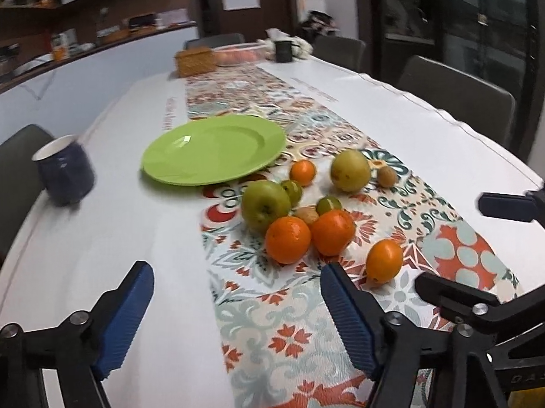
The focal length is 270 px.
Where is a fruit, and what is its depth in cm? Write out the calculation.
Position in the image: (288, 240)
Edges: (272, 259), (302, 220)
Size in the image = √((302 - 272)² + (259 - 220)²) = 49 px
Physical size ≈ 4.2 cm
Depth = focal length × physical size / size in the image = 270 × 4.2 / 49 = 23.1 cm
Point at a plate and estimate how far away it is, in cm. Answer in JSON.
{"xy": [213, 150], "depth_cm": 41.1}
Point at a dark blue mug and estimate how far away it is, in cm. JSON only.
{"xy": [65, 168], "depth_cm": 31.2}
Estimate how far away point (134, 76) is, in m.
1.888
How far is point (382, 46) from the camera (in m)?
1.677
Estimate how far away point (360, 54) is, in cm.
81.6
